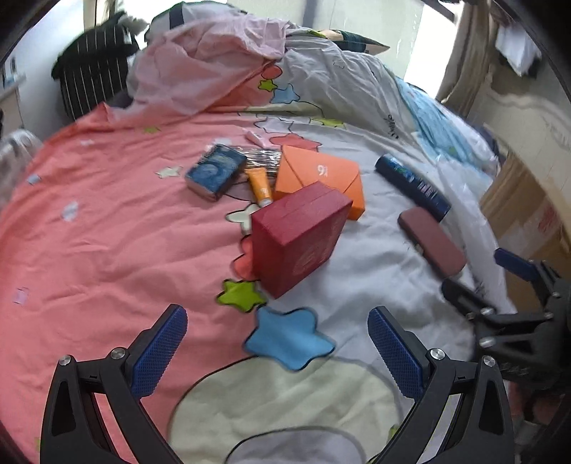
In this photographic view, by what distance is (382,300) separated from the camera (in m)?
0.177

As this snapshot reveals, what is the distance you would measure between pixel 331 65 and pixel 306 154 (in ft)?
1.071

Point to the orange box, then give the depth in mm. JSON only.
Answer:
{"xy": [321, 175], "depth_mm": 231}

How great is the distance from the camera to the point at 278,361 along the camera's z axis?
5.71 inches

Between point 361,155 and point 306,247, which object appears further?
point 361,155

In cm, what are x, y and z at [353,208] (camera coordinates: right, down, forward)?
(8.1, -3.8, 22.2)

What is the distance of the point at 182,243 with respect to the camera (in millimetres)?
188

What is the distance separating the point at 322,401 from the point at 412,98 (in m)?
0.721

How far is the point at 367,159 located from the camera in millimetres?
324

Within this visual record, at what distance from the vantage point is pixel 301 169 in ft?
0.757

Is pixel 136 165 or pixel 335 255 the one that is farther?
pixel 136 165

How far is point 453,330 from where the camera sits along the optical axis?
167 mm

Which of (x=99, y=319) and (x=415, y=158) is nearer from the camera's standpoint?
(x=99, y=319)

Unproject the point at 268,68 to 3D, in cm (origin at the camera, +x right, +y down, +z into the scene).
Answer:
(-1.8, -37.7, 35.9)

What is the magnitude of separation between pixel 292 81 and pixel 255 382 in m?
0.500

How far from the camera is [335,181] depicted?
0.231 m

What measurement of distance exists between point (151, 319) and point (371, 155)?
389 millimetres

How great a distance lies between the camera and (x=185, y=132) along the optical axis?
0.307 metres
